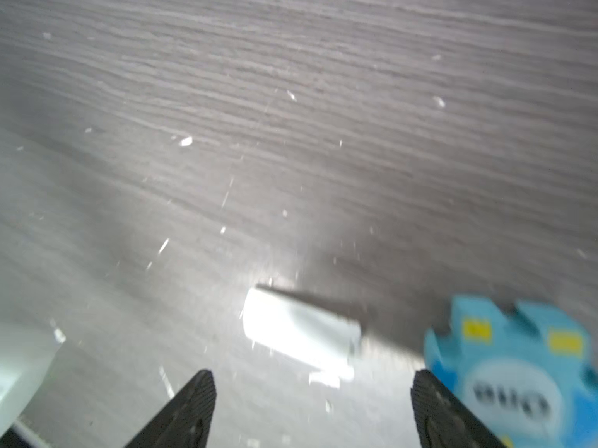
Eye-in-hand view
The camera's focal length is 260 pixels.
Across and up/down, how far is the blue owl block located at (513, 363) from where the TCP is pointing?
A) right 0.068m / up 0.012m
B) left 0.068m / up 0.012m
A
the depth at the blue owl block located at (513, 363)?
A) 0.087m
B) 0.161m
A
